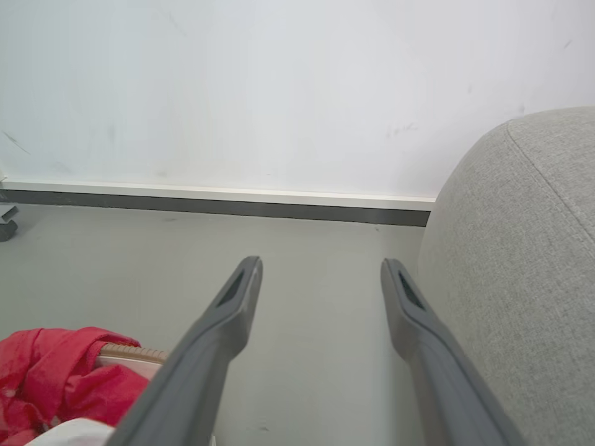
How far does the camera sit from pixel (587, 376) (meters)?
about 0.112 m
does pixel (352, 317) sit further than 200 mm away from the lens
yes
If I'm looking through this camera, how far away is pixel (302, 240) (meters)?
about 0.637 m
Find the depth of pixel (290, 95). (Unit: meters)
about 0.528 m
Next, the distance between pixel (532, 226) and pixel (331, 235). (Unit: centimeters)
about 47.1 cm
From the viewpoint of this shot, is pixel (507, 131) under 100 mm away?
no
